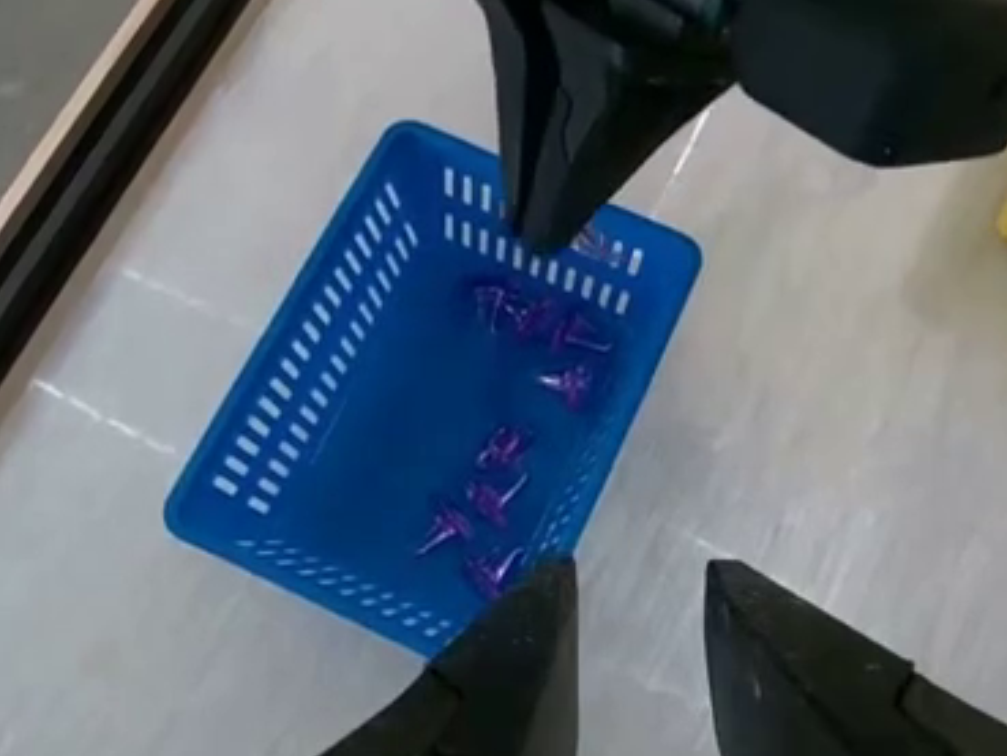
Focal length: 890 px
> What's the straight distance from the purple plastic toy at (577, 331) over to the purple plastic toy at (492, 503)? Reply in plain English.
From the purple plastic toy at (577, 331) to the purple plastic toy at (492, 503) it is 7.2 centimeters.
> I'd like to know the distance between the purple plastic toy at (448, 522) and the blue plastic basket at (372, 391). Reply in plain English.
The real-world distance between the purple plastic toy at (448, 522) and the blue plastic basket at (372, 391) is approximately 5.7 centimeters.
